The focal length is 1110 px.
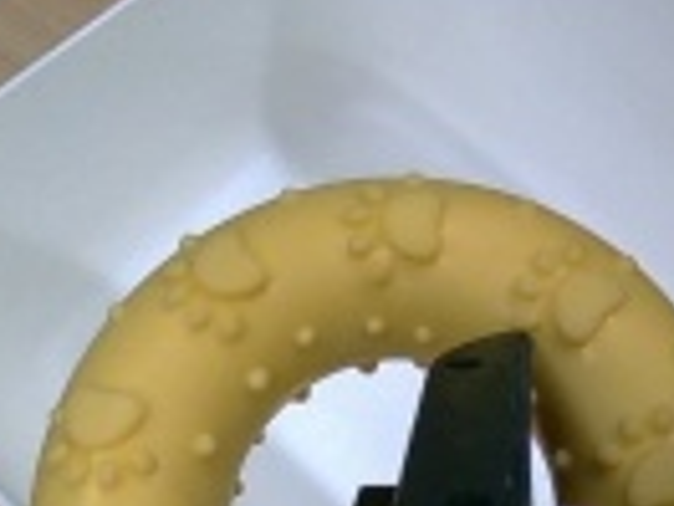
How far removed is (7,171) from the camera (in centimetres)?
30.5

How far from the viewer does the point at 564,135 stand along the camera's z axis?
325 mm

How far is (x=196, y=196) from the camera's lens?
36.0 cm

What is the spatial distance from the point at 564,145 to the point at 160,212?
12.3cm

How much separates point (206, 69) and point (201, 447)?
238mm

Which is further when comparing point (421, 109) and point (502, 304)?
point (421, 109)

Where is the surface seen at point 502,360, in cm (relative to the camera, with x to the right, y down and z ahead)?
(1.5, 0.9, 9.7)

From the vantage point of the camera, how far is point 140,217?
35.3cm

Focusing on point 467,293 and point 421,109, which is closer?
point 467,293

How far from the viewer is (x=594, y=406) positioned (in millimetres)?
104

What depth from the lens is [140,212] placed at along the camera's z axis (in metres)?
0.352

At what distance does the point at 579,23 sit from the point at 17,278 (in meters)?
0.170

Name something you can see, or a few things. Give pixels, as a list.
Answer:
- yellow ring toy (344, 447)

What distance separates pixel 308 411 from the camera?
13.28 inches

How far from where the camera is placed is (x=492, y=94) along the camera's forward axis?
33.6 centimetres

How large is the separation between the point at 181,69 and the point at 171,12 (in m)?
0.021

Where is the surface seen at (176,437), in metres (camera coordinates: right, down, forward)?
(-0.014, 0.017, 0.104)
